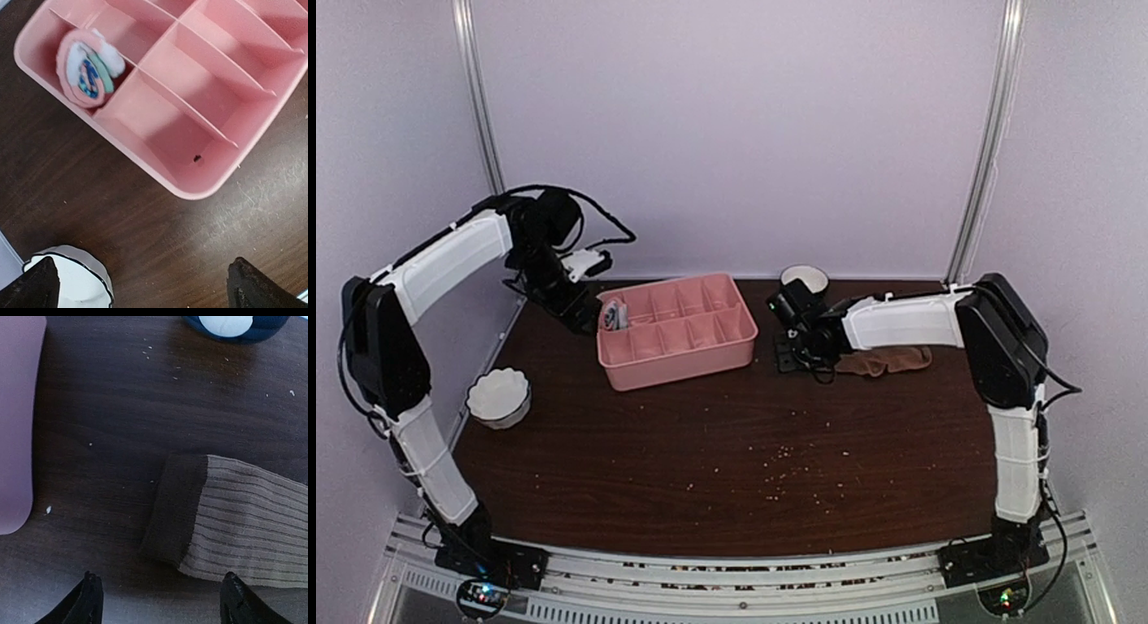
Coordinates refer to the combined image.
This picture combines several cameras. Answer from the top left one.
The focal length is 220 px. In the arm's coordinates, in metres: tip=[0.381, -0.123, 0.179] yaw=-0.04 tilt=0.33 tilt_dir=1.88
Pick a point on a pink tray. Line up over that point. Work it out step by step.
Pink tray: pixel (156, 168)
Going straight down, the gripper lands at: (159, 187)
Offset right in the image: about 0.000 m
Offset up in the image: about 0.036 m
Image right, in the arm's axes = (cos(yaw), sin(yaw)) = (cos(-0.04), sin(-0.04)) = (0.999, -0.040)
Image up, in the arm's axes = (-sin(yaw), cos(yaw)) = (0.040, 0.999)
Move = offset right * image right + offset up * image up = 0.000 * (0.999, -0.040) + 0.036 * (0.040, 0.999) = (0.001, 0.036) m
Target = tip + move = (0.381, -0.123) + (0.001, 0.036) = (0.382, -0.087) m
Distance to move = sqrt(0.001^2 + 0.036^2) = 0.036 m
Lined up before the move (within 0.02 m)? 0.036 >= 0.02, so no
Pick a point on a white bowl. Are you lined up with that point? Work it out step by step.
White bowl: pixel (74, 282)
Going straight down, the gripper lands at: (159, 187)
Offset right in the image: about -0.127 m
Offset up in the image: about -0.162 m
Image right, in the arm's axes = (cos(yaw), sin(yaw)) = (cos(-0.04), sin(-0.04)) = (0.999, -0.040)
Image up, in the arm's axes = (-sin(yaw), cos(yaw)) = (0.040, 0.999)
Move = offset right * image right + offset up * image up = -0.127 * (0.999, -0.040) + (-0.162) * (0.040, 0.999) = (-0.133, -0.157) m
Target = tip + move = (0.381, -0.123) + (-0.133, -0.157) = (0.248, -0.280) m
Distance to move = sqrt((-0.133)^2 + (-0.157)^2) = 0.206 m
Lined up (within 0.02 m)? 0.206 >= 0.02, so no
